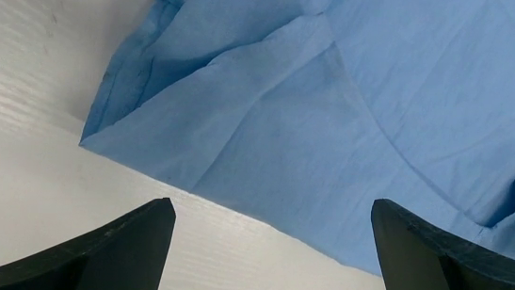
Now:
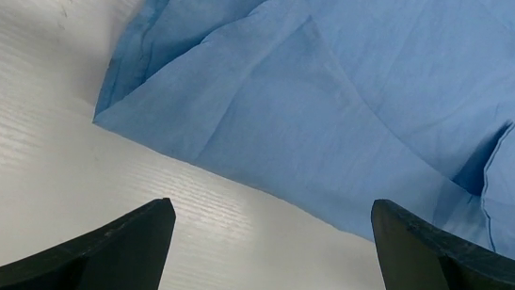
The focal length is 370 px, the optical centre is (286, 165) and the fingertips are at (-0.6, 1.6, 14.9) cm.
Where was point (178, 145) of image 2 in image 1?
[175, 173]
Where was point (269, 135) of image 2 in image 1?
[276, 165]
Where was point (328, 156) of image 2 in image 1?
[337, 188]
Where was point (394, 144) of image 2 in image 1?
[408, 175]
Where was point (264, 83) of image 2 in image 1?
[275, 110]
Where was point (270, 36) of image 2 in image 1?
[287, 61]
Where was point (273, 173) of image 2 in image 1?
[277, 206]
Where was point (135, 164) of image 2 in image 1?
[126, 186]
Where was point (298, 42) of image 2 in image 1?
[318, 70]
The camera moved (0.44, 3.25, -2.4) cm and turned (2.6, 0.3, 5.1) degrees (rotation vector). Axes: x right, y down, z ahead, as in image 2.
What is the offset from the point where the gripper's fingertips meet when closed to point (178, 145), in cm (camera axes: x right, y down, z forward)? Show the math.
In image 1: (175, 173)
Lens distortion: small
With the camera's turn undone = (175, 173) rotated by (-2.6, -0.3, -5.1) degrees = (174, 200)
Shift in y = 200 − 145 = 55 px
Pixels from centre = 200 − 165 = 35 px
Depth = (focal length × move down − pixels from centre × move ahead) ÷ shift = (370 × 3.25 − 35 × (-2.4)) ÷ 55 = (1202.5 − (-84)) ÷ 55 = 1286.5 ÷ 55 = 23.4 cm
Right of the camera = (x − centre x) × depth ÷ focal length = (178 − 286) × 23.4 ÷ 370 = -6.8 cm
Down from the camera = (y − centre y) × depth ÷ focal length = (145 − 165) × 23.4 ÷ 370 = -1.3 cm
From the fingertips = (right, down, depth) − fingertips = (-6.8, -1.3, 23.4) − (-0.6, 1.6, 14.9) = (-6.2, -2.9, 8.5) cm
Between the fingers? no
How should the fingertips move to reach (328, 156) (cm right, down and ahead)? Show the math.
In image 1: (337, 188)
Lens distortion: small
With the camera's turn undone = (337, 188) rotated by (-2.6, -0.3, -5.1) degrees = (338, 200)
Shift in y = 200 − 156 = 44 px
Pixels from centre = 200 − 165 = 35 px
Depth = (focal length × move down − pixels from centre × move ahead) ÷ shift = (370 × 3.25 − 35 × (-2.4)) ÷ 44 = (1202.5 − (-84)) ÷ 44 = 1286.5 ÷ 44 = 29.2 cm
Right of the camera = (x − centre x) × depth ÷ focal length = (328 − 286) × 29.2 ÷ 370 = 3.3 cm
Down from the camera = (y − centre y) × depth ÷ focal length = (156 − 165) × 29.2 ÷ 370 = -0.7 cm
From the fingertips = (right, down, depth) − fingertips = (3.3, -0.7, 29.2) − (-0.6, 1.6, 14.9) = (3.9, -2.3, 14.3) cm
Between the fingers? no
